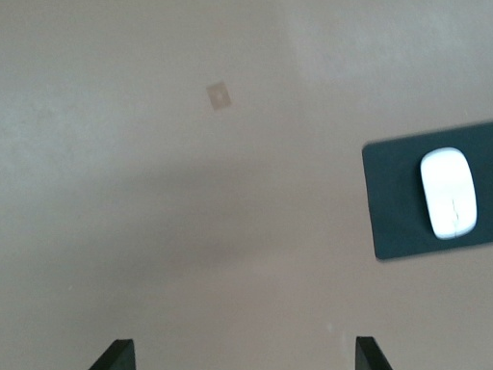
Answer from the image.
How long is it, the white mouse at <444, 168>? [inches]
4.5 inches
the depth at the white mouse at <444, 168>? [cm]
45.5 centimetres
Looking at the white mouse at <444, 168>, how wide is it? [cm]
5.9 centimetres
